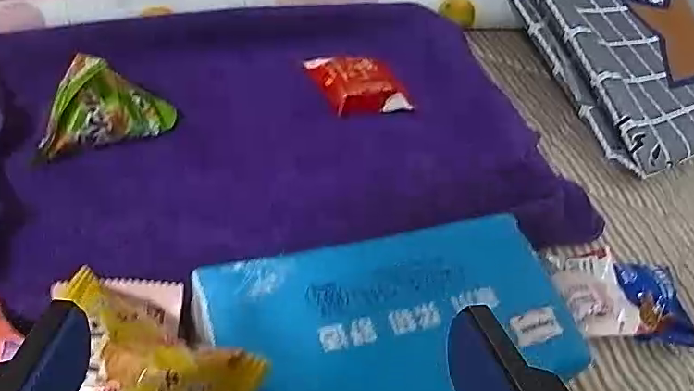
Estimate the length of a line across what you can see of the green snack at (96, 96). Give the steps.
Physical size ≈ 5.1 cm
Edges: (87, 54), (108, 144)
Size in the image = √((108 - 87)² + (144 - 54)²) = 92 px
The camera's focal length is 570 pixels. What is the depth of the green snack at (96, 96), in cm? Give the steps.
Depth = focal length · physical size / size in the image = 570 · 5.1 / 92 = 31.6 cm
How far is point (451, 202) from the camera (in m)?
0.320
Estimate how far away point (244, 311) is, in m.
0.204
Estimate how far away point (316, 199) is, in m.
0.316
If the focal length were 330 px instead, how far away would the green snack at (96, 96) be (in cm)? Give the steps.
Depth = focal length · physical size / size in the image = 330 · 5.1 / 92 = 18.3 cm
